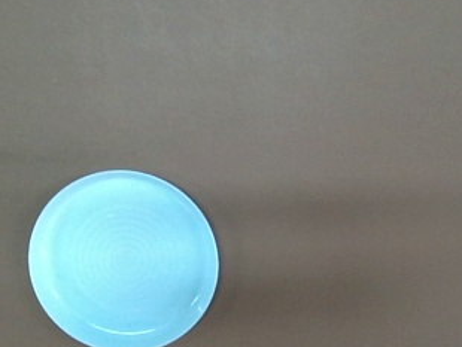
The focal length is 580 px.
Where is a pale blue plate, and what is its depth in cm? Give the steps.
Pixel: (124, 253)
Endpoints: (29, 261), (218, 261)
Size in pixels = 218 − 29 = 189 px
Actual size ≈ 18.6 cm
Distance = focal length × actual size ÷ size in pixels = 580 × 18.6 ÷ 189 = 57.1 cm
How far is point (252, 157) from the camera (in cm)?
55.9
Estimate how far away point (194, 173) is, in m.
0.56
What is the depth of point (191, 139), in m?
0.56
